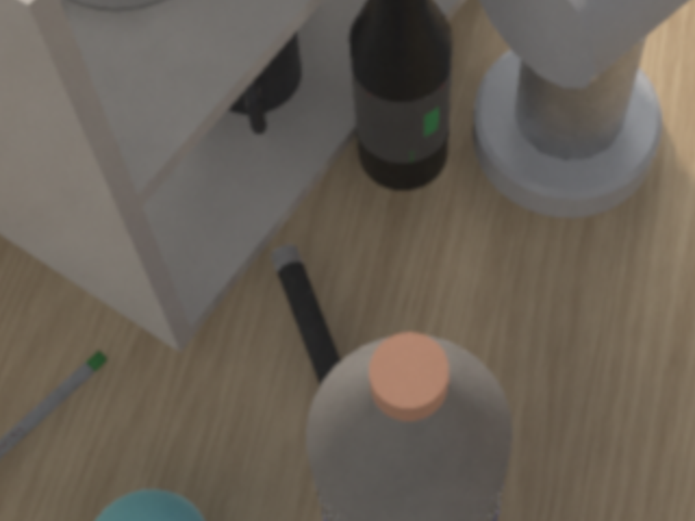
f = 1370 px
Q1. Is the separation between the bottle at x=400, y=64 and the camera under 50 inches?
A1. Yes

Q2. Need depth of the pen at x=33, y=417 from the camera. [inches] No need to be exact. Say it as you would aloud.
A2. Thirty-three inches

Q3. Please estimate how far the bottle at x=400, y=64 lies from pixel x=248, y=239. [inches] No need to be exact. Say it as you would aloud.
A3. Seven inches

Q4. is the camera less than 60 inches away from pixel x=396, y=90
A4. Yes

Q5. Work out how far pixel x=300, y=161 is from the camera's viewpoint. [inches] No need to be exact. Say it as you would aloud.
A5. Thirty-five inches

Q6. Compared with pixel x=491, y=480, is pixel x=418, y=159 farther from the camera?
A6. Yes

